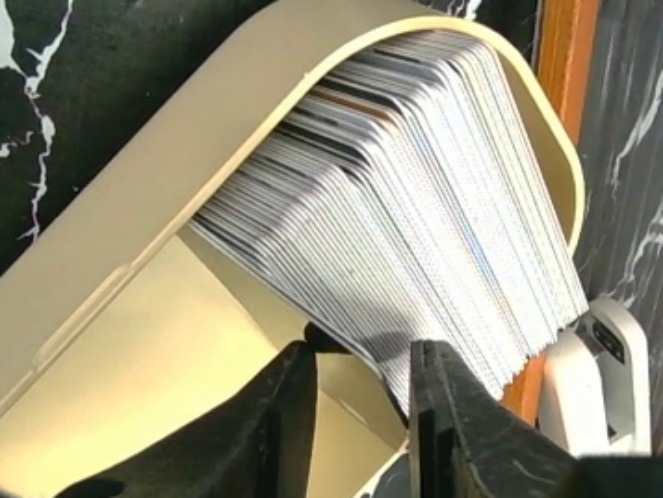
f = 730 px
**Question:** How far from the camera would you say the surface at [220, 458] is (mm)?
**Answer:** Roughly 87 millimetres

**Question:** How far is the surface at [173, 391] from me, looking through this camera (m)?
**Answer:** Roughly 0.202 metres

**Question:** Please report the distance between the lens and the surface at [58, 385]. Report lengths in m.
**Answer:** Roughly 0.185 metres

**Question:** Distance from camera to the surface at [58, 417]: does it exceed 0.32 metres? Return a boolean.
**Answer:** False

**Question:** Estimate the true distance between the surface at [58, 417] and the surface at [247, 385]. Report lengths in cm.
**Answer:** Roughly 9.4 centimetres

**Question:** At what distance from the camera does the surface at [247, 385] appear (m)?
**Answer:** Roughly 0.116 metres

